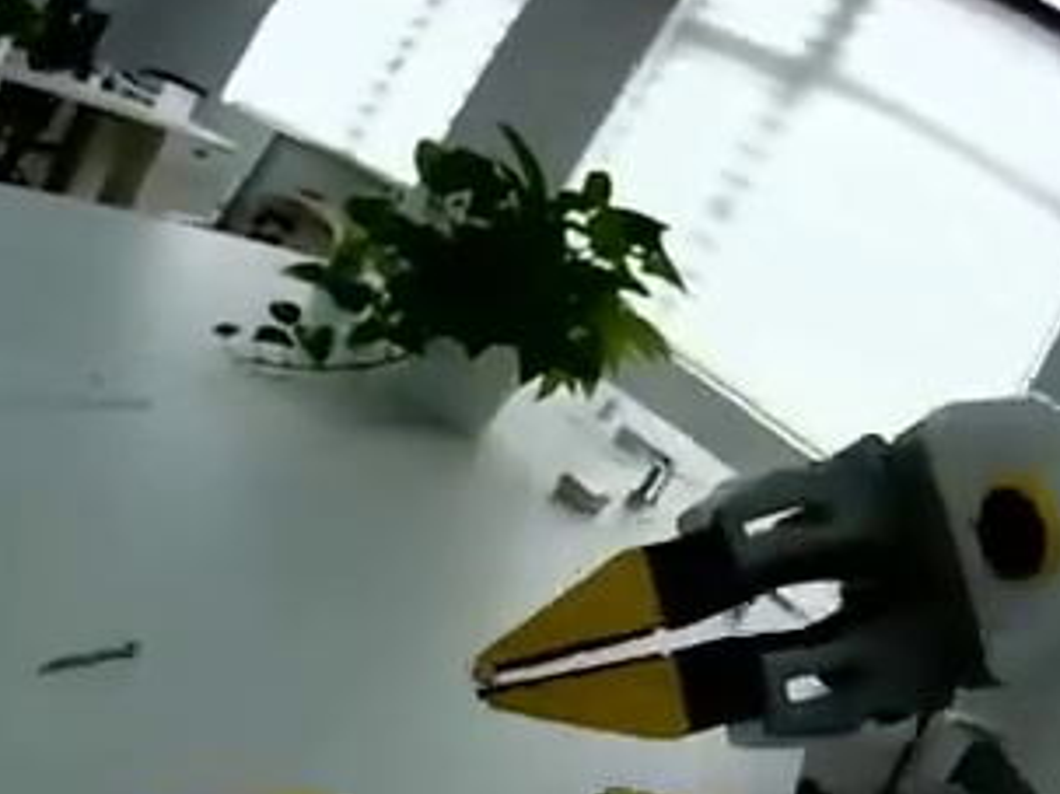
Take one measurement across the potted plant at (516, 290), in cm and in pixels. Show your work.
True size: about 38.5 cm
Edge pixels: (351, 230), (663, 344)
Size in pixels = sqrt((663 - 351)^2 + (344 - 230)^2) = 332 px
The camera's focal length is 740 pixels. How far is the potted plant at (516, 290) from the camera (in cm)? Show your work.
Distance = focal length * true size / size in pixels = 740 * 38.5 / 332 = 85.8 cm
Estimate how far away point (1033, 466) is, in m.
0.133
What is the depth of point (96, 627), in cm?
32.9
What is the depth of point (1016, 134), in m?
1.787
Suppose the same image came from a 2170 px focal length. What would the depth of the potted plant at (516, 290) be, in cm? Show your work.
Distance = focal length * true size / size in pixels = 2170 * 38.5 / 332 = 251.6 cm
